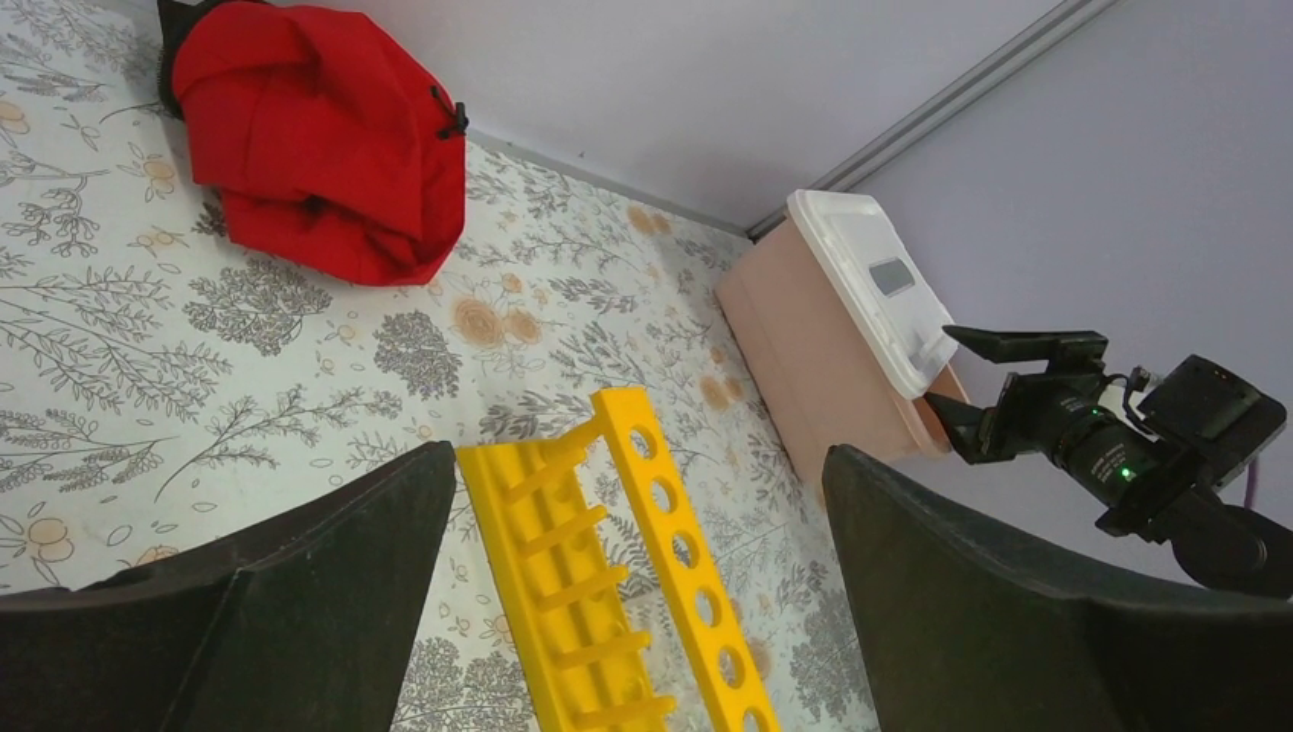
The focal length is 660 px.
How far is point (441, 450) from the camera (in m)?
0.14
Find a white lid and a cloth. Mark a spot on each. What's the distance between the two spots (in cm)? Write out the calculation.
White lid: pixel (882, 288), depth ≈ 62.5 cm
Cloth: pixel (325, 128), depth ≈ 36.2 cm
Gap in the image plane ≈ 40.6 cm
Depth gap = 62.5 − 36.2 = 26.3 cm
Distance = √(gap in the image plane² + depth gap²) = √(40.6² + 26.3²) = 48.4 cm
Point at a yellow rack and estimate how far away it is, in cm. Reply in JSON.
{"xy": [581, 647], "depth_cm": 37.4}
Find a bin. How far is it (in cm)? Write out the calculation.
Location: (833, 308)
Edges: (788, 207), (900, 456)
Size in pixels = √((900 − 788)² + (456 − 207)²) = 273 px
Actual size ≈ 24.5 cm
Depth = focal length × actual size / size in pixels = 660 × 24.5 / 273 = 59.2 cm
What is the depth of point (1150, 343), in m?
0.68
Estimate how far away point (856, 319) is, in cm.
57.3
